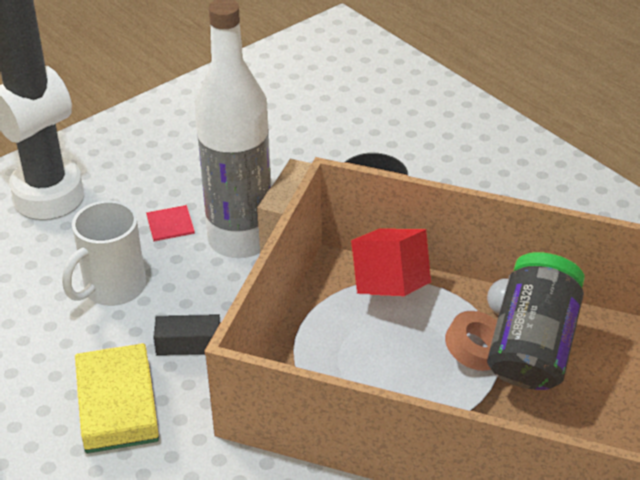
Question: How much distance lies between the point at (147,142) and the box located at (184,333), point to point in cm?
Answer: approximately 37 centimetres

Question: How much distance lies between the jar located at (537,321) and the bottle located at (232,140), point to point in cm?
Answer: approximately 36 centimetres

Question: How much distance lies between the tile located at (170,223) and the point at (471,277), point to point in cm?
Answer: approximately 35 centimetres

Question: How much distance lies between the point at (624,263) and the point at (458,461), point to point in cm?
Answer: approximately 31 centimetres

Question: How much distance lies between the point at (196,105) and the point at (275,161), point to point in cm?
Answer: approximately 25 centimetres

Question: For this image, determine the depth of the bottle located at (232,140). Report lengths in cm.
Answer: approximately 129 centimetres

